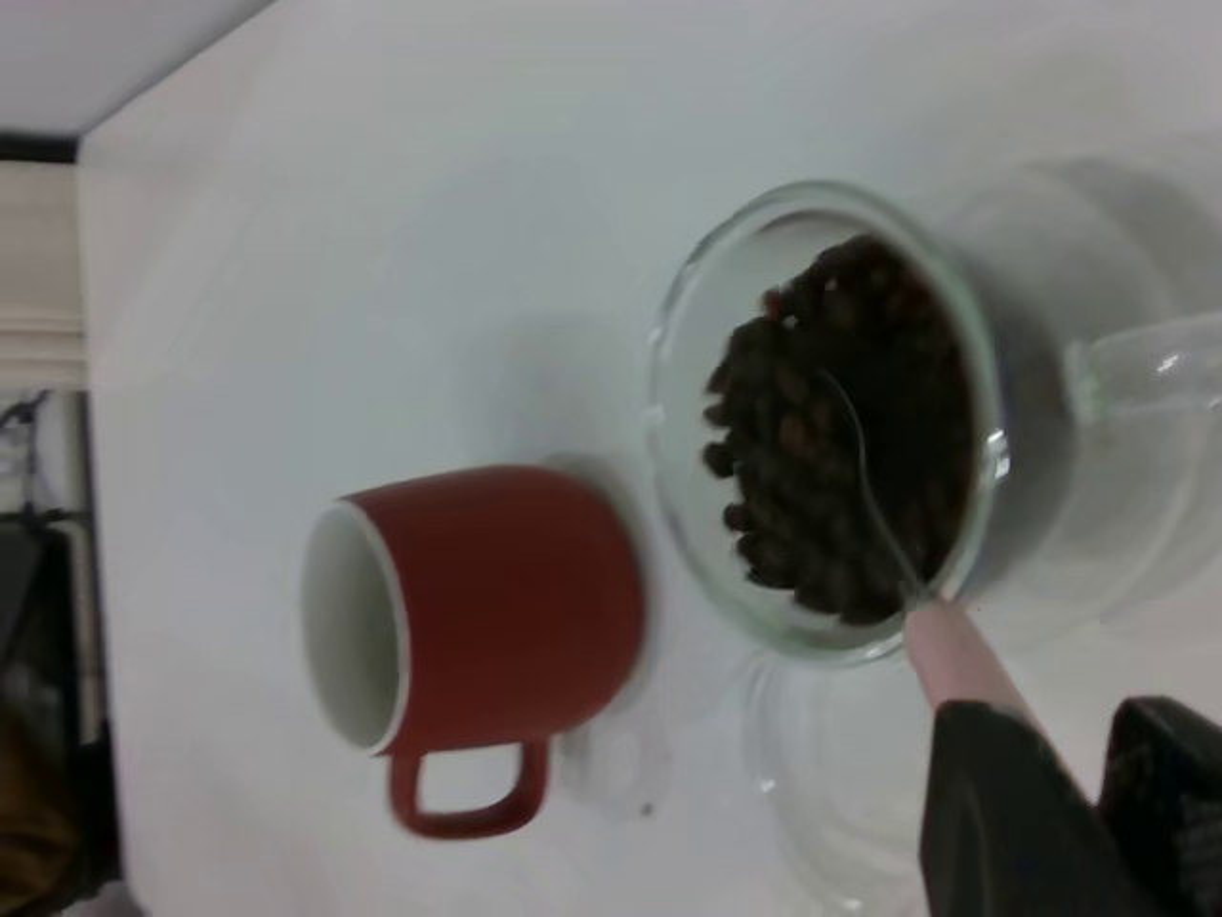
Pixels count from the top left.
Operator: How wide do my fingers need to spread to hold the red cup near [472, 606]? Answer in centimeters. Spell it out.
Robot: eleven centimetres
Operator: Looking at this photo, what's the depth of the red cup near [472, 606]? Answer in centimeters. Spell it out.
Robot: thirty-three centimetres
